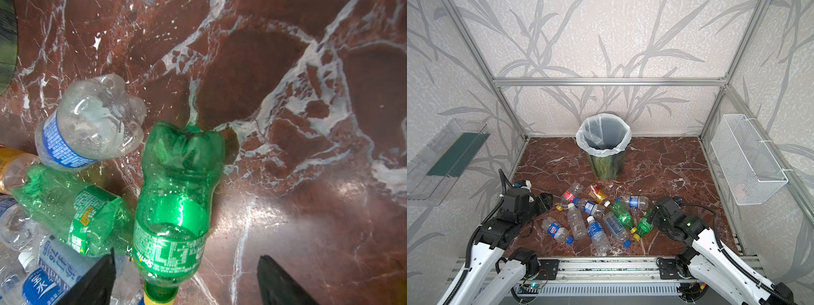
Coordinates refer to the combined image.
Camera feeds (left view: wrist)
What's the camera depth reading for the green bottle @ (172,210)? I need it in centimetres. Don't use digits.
twelve centimetres
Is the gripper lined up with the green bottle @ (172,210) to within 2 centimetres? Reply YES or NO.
YES
